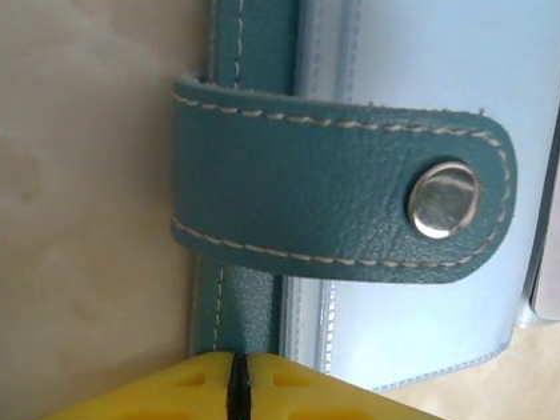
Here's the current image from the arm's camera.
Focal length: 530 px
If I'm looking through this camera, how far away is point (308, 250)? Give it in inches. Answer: 2.6 inches
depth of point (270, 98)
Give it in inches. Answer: 2.4 inches
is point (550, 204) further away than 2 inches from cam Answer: yes
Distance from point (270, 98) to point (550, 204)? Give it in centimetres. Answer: 7.9 centimetres
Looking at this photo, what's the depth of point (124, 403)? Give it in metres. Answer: 0.070 metres
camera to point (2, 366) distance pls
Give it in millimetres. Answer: 74 millimetres
